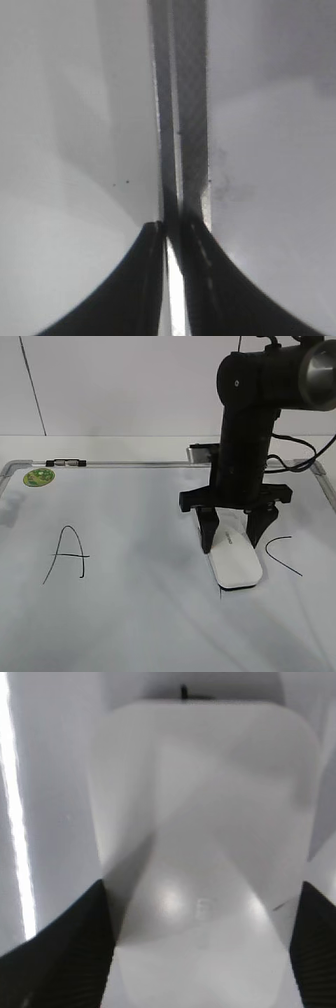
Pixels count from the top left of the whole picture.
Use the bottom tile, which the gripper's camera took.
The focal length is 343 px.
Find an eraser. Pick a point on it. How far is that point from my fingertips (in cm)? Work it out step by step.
Where the fingertips would meet: pixel (201, 899), depth ≈ 12.1 cm
Eraser: pixel (203, 812), depth ≈ 9.4 cm
Forward = object depth − fingertip depth = 9.4 − 12.1 = -2.7 cm
Right of the fingertips ≈ 0.1 cm
Down from the fingertips ≈ -3.0 cm
Total distance = √(forward² + right² + down²) = √((-2.7)² + 0.1² + (-3.0)²) = 4.0 cm
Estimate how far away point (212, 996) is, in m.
0.13
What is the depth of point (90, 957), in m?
0.09
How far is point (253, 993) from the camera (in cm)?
13.1
